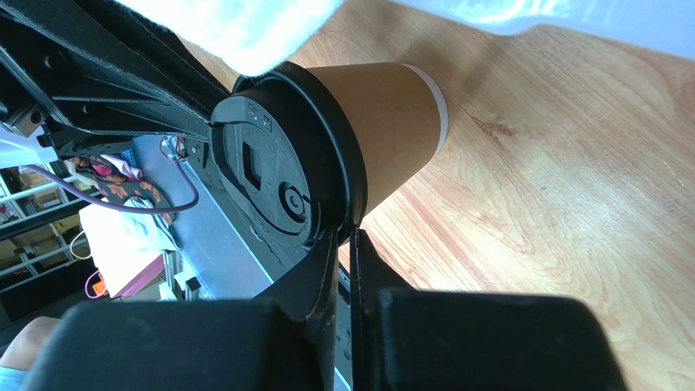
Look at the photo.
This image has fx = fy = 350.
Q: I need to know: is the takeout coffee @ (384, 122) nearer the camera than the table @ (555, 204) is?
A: Yes
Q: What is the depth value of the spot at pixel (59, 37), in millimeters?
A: Approx. 128mm
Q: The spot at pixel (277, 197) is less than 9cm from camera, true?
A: No
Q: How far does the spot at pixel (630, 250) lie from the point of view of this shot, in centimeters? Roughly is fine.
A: Approx. 15cm
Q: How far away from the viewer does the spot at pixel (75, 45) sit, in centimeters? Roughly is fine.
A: Approx. 13cm
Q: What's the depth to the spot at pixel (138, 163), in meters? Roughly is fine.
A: Approx. 0.77m
